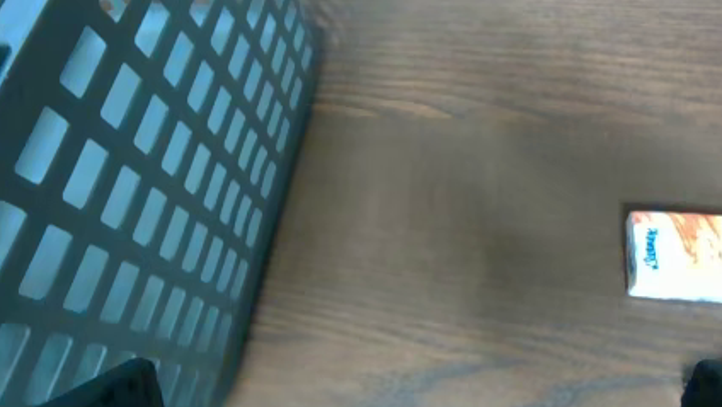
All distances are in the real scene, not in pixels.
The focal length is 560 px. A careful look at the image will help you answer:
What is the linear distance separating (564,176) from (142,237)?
0.921 ft

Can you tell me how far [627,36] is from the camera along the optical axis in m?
0.423

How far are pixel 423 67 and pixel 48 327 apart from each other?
1.104 ft

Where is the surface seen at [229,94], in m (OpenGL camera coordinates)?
(-0.073, 0.061, -0.317)

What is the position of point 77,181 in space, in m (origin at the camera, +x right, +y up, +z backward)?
(-0.106, 0.009, -0.220)

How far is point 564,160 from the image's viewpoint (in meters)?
0.396

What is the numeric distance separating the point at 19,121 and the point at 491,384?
0.290 metres

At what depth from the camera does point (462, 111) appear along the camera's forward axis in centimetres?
43.4

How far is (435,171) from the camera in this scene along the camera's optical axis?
0.420 m

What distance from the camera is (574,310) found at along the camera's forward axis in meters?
0.353

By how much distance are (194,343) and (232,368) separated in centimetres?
7.3

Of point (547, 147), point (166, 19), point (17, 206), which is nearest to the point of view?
point (17, 206)

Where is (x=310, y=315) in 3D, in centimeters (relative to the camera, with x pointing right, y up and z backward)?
(-3.5, -8.0, -40.1)

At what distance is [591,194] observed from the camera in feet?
1.248

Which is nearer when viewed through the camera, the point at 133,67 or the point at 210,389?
the point at 133,67

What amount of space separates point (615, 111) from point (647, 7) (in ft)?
0.345

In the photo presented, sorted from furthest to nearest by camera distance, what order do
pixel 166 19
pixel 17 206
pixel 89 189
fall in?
pixel 166 19 → pixel 89 189 → pixel 17 206

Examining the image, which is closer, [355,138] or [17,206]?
[17,206]

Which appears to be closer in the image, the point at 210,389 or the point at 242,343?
the point at 210,389

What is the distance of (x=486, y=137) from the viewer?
0.420 metres

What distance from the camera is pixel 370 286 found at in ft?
1.303

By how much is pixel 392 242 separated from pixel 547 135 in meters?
0.142

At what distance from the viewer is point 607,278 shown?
355mm
